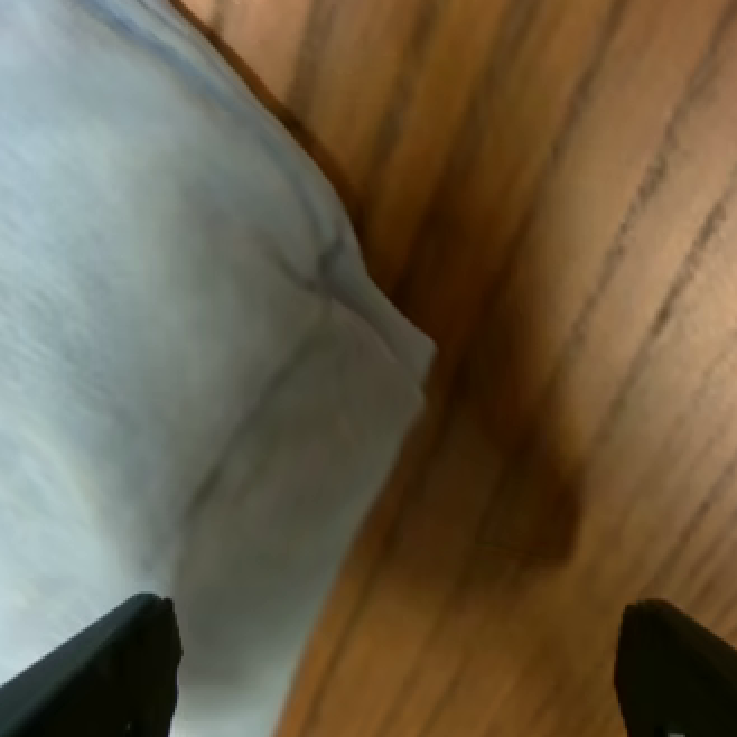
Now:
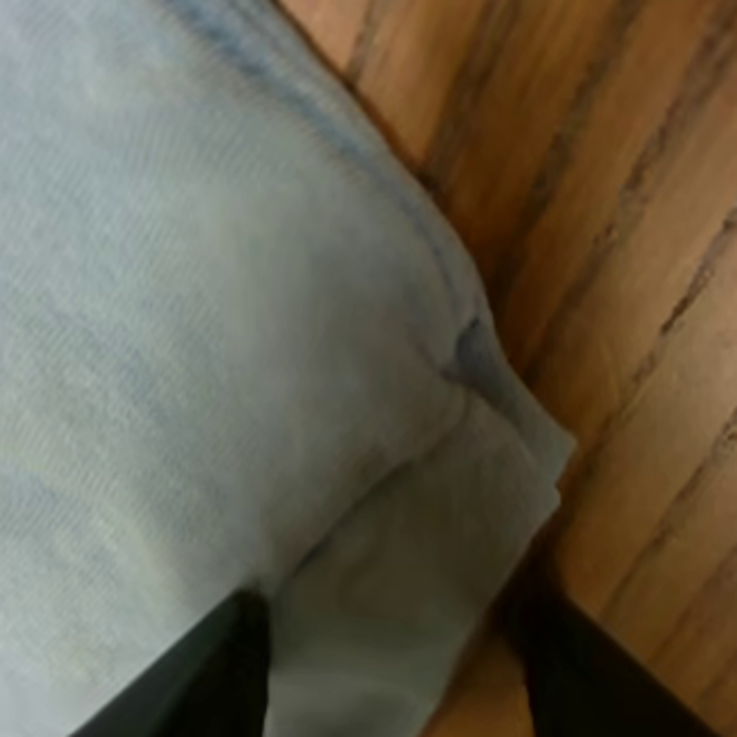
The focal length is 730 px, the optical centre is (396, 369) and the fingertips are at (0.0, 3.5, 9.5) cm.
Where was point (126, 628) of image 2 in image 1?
[61, 557]
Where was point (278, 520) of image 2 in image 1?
[184, 442]
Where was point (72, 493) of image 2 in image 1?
out of view
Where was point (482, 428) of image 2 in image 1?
[341, 330]
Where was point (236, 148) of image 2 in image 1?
[111, 96]
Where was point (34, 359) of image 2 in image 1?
out of view
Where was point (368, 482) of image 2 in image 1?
[255, 391]
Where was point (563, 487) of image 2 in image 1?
[431, 387]
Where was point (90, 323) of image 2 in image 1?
out of view
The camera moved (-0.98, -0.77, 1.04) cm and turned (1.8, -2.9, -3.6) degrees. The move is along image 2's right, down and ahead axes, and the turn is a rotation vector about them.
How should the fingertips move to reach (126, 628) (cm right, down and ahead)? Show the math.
Same point in image 1: (61, 557)
Lens distortion: small
With the camera's turn undone = (61, 557) rotated by (-1.8, 2.9, 3.6) degrees = (91, 557)
Parallax in y = 557 - 628 = -71 px
Pixels from centre = 557 - 369 = 188 px
Depth = (focal length * move down - pixels from centre * move ahead) / parallax = (730 * (-0.77) - 188 * 1.04) / (-71) = (-562.1 - 195.52) / (-71) = -757.62 / (-71) = 10.7 cm
Right of the camera = (x - centre x) * depth / focal length = (126 - 396) * 10.7 / 730 = -4.0 cm
Down from the camera = (y - centre y) * depth / focal length = (628 - 369) * 10.7 / 730 = 3.8 cm
From the fingertips = (right, down, depth) - fingertips = (-4.0, 3.8, 10.7) - (0.0, 3.5, 9.5) = (-4.0, 0.3, 1.2) cm
Would closing now pinch that exact spot? maybe
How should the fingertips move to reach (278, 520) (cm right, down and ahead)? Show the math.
Same point in image 1: (184, 442)
Lens distortion: small
With the camera's turn undone = (184, 442) rotated by (-1.8, 2.9, 3.6) degrees = (218, 452)
Parallax in y = 452 - 520 = -68 px
Pixels from centre = 452 - 369 = 83 px
Depth = (focal length * move down - pixels from centre * move ahead) / parallax = (730 * (-0.77) - 83 * 1.04) / (-68) = (-562.1 - 86.32) / (-68) = -648.42 / (-68) = 9.5 cm
Right of the camera = (x - centre x) * depth / focal length = (278 - 396) * 9.5 / 730 = -1.5 cm
Down from the camera = (y - centre y) * depth / focal length = (520 - 369) * 9.5 / 730 = 2.0 cm
From the fingertips = (right, down, depth) - fingertips = (-1.5, 2.0, 9.5) - (0.0, 3.5, 9.5) = (-1.5, -1.5, 0.0) cm
Would closing now pinch that exact spot? maybe
